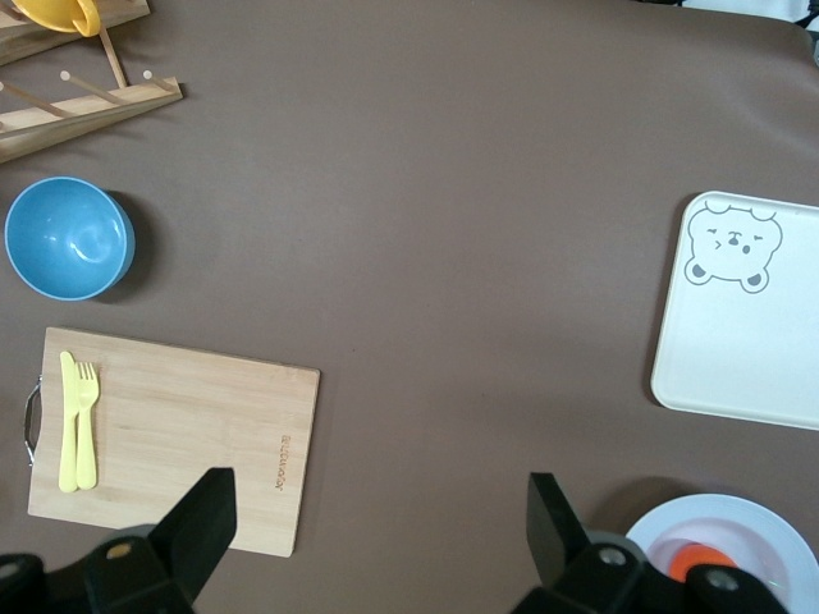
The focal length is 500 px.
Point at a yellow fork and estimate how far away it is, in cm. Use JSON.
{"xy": [86, 376], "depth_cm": 59.0}
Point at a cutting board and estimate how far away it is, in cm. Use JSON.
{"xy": [181, 412], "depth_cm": 59.8}
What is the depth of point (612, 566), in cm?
10.2
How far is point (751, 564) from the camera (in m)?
0.629
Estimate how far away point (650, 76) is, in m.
0.585
